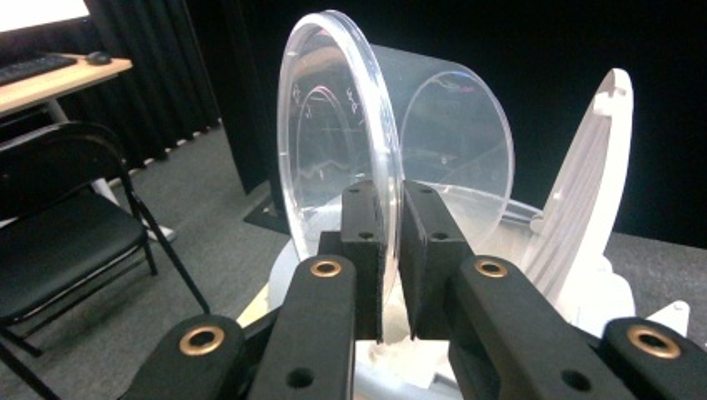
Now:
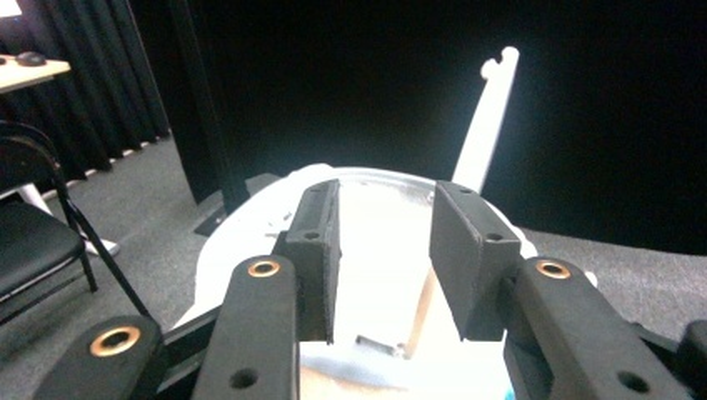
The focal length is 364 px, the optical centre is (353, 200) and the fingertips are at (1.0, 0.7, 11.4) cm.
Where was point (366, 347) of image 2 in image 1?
[440, 387]
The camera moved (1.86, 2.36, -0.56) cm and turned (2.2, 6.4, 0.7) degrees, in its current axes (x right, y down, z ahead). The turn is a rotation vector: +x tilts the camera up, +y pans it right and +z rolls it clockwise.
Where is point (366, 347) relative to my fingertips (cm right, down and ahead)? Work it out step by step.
In image 1: (440, 387)
Lens distortion: small
With the camera's turn undone = (440, 387) rotated by (-2.2, -6.4, -0.7) degrees = (402, 400)
Parallax in y = 400 - 347 = 53 px
Pixels from centre = 400 - 200 = 200 px
Depth = (focal length * move down - pixels from centre * move ahead) / parallax = (364 * 2.36 - 200 * (-0.56)) / 53 = (859.04 - (-112)) / 53 = 971.04 / 53 = 18.3 cm
Right of the camera = (x - centre x) * depth / focal length = (366 - 353) * 18.3 / 364 = 0.7 cm
Down from the camera = (y - centre y) * depth / focal length = (347 - 200) * 18.3 / 364 = 7.4 cm
From the fingertips = (right, down, depth) - fingertips = (0.7, 7.4, 18.3) - (1.0, 0.7, 11.4) = (-0.3, 6.7, 6.9) cm
If I closed now, would that point be between the fingertips? no
